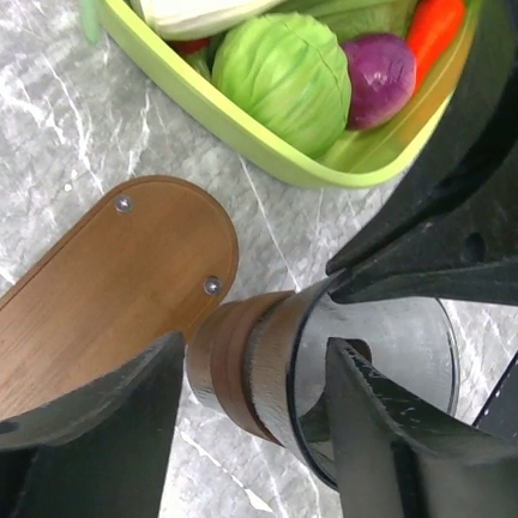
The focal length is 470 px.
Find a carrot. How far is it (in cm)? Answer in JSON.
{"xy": [438, 18], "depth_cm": 39.5}
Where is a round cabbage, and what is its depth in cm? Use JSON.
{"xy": [281, 62], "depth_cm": 27.0}
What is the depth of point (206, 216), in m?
0.319
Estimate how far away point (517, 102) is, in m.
0.088
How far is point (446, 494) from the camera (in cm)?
4.9
